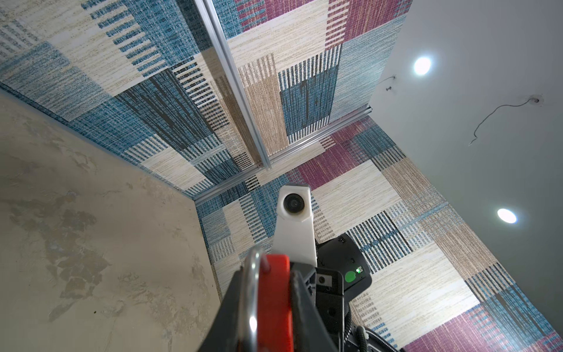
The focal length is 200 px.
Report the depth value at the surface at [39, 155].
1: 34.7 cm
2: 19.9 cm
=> 1
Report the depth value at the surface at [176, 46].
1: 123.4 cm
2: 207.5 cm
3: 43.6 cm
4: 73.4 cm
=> 3
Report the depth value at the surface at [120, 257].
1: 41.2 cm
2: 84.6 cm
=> 1
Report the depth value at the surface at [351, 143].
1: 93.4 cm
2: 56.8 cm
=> 1
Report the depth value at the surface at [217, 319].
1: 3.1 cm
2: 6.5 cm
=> 2
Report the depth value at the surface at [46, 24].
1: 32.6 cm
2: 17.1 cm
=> 1
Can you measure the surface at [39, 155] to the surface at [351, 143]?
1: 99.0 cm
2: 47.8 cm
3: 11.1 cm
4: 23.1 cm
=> 1
